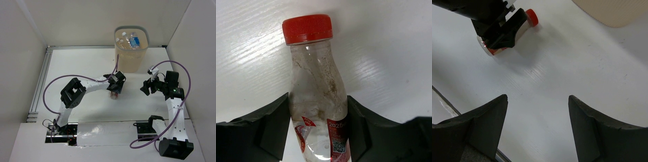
Question: distance the red-capped bottle at (x=531, y=17) and the bin at (x=613, y=9)
Answer in mm. A rough figure will do.
Answer: 181 mm

Question: distance the point at (x=540, y=101) and the point at (x=447, y=64)
Answer in mm. A rough figure will do.
Answer: 263 mm

Question: distance the point at (x=467, y=88) and the point at (x=505, y=68)
Answer in mm. A rough figure will do.
Answer: 108 mm

Question: distance the point at (x=473, y=73) and the point at (x=448, y=47)
Answer in mm. A rough figure will do.
Answer: 103 mm

Question: Can you tell how far the point at (x=448, y=47) is from the camera? Answer in mm. A rough figure will do.
Answer: 364 mm

Question: What depth does the camera see the red-capped bottle at (x=531, y=17) at? Answer in mm. A rough figure will do.
Answer: 324 mm

